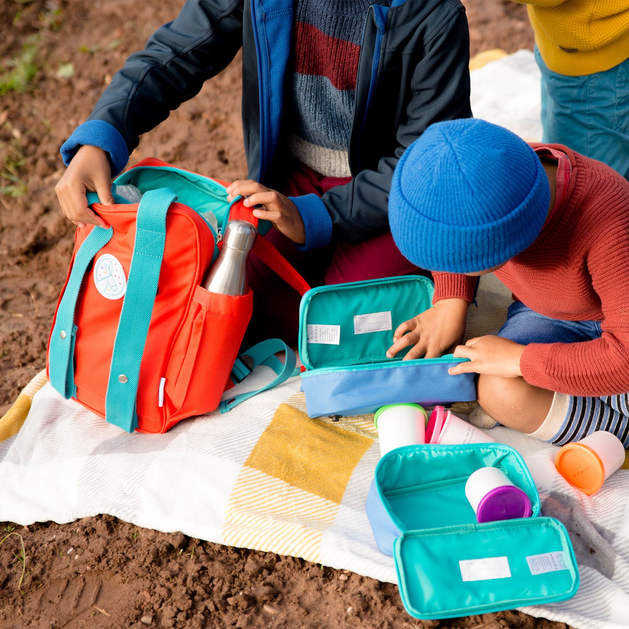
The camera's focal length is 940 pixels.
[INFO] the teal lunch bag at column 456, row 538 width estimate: 21.4 cm
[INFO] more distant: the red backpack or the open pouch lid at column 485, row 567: the red backpack
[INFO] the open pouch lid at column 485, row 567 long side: 19.3 cm
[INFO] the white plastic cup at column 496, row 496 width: 6.0 cm
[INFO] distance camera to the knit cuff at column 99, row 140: 124.7 cm
